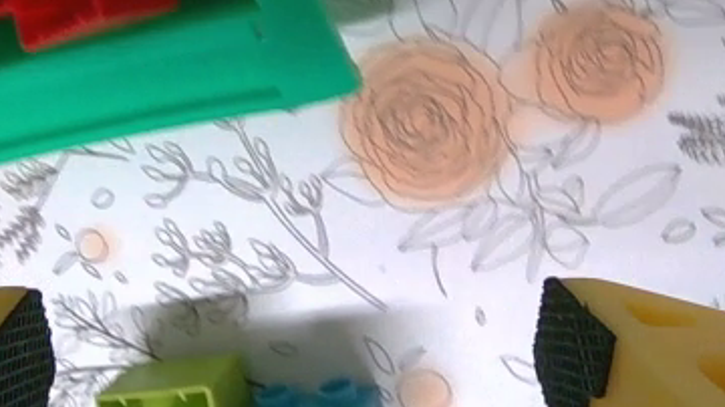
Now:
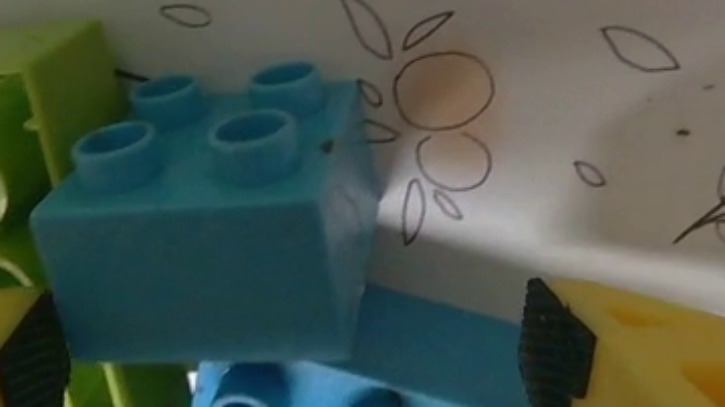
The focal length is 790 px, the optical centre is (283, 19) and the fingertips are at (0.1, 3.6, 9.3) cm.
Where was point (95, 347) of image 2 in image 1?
out of view
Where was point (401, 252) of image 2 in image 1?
out of view
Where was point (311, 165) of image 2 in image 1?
out of view
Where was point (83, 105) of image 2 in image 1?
[233, 404]
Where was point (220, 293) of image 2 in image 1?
out of view
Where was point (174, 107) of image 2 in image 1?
[279, 406]
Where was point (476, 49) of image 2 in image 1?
[439, 369]
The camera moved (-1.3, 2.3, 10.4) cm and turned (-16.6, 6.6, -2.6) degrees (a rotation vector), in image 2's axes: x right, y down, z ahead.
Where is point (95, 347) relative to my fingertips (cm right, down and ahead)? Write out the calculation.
Match in image 1: out of view, so can't triangulate
Depth by eye ≈ 8.8 cm
Right of the camera = (x − centre x) × depth / focal length = (95 − 283) × 8.8 / 790 = -2.1 cm
Down from the camera = (y − centre y) × depth / focal length = (347 − 19) × 8.8 / 790 = 3.7 cm
Offset = (right, down, depth) − fingertips = (-2.1, 3.7, 8.8) − (0.1, 3.6, 9.3) = (-2.2, 0.1, -0.5) cm
If I closed now, would that point be between the fingertips? maybe
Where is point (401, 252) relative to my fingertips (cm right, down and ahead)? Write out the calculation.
Match in image 1: out of view, so can't triangulate
Depth by eye ≈ 11.0 cm
Right of the camera = (x − centre x) × depth / focal length = (401 − 283) × 11.0 / 790 = 1.6 cm
Down from the camera = (y − centre y) × depth / focal length = (252 − 19) × 11.0 / 790 = 3.2 cm
Offset = (right, down, depth) − fingertips = (1.6, 3.2, 11.0) − (0.1, 3.6, 9.3) = (1.5, -0.4, 1.7) cm
If I closed now, would that point be between the fingertips? no
